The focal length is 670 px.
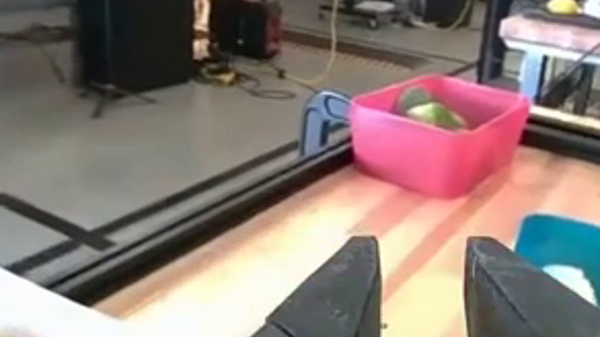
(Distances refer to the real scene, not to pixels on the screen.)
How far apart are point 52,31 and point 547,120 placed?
3887 mm

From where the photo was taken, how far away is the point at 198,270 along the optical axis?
17.98 inches

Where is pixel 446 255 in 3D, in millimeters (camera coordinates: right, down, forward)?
(112, 66, 497)

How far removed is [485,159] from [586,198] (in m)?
0.11

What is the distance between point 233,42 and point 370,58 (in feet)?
3.30

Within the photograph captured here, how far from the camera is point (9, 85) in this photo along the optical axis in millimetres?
3822

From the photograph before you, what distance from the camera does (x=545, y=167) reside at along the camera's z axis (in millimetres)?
682

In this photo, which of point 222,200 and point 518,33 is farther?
point 518,33

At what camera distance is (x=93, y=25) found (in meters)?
3.70

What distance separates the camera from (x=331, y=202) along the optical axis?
1.877ft

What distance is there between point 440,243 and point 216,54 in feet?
13.86

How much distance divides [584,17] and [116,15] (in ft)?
8.64

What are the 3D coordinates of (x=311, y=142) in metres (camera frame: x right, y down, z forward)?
(0.015, -0.029, 0.746)

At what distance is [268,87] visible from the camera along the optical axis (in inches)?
162.94

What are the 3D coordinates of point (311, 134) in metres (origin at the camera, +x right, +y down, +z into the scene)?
(0.015, -0.038, 0.745)

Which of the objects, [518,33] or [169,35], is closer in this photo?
[518,33]

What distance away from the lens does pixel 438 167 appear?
0.58 meters

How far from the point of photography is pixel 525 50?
1765mm

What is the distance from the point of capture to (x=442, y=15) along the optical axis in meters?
5.49

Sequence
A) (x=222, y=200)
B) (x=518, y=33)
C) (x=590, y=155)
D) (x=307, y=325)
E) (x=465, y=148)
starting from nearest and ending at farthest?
1. (x=307, y=325)
2. (x=222, y=200)
3. (x=465, y=148)
4. (x=590, y=155)
5. (x=518, y=33)

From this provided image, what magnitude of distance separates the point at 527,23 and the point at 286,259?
1.49 metres

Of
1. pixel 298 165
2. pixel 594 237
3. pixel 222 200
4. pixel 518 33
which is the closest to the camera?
pixel 594 237
